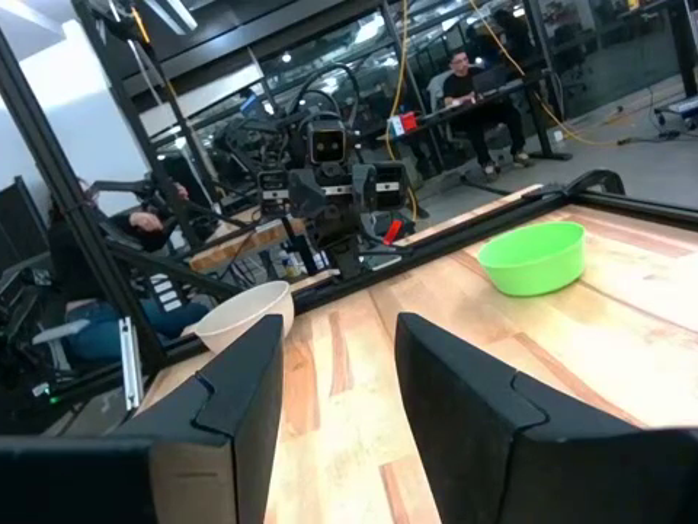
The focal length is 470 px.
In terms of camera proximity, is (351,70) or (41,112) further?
(351,70)

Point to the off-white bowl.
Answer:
(242, 313)

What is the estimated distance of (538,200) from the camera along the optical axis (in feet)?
2.664

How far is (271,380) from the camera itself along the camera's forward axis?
0.271 feet

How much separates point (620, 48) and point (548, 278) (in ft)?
14.644

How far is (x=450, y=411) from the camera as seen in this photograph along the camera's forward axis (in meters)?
0.080

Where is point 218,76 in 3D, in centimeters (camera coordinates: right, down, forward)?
(-102.6, -145.8, 363.9)

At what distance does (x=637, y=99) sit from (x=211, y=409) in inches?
193.62

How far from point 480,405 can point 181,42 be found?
4.049m

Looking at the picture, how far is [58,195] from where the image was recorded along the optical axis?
68.7cm

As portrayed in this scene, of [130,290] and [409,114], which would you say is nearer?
[130,290]

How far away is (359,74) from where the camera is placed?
3.991m

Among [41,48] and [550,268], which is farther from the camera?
[41,48]

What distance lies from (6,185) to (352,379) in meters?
3.273

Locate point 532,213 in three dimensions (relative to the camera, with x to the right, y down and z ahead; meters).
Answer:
(0.291, -0.078, 0.786)

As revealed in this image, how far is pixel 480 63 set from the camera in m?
3.865

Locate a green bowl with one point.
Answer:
[537,258]

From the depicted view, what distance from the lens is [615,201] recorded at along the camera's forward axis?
2.248 ft

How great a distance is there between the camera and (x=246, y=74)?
3.702 m
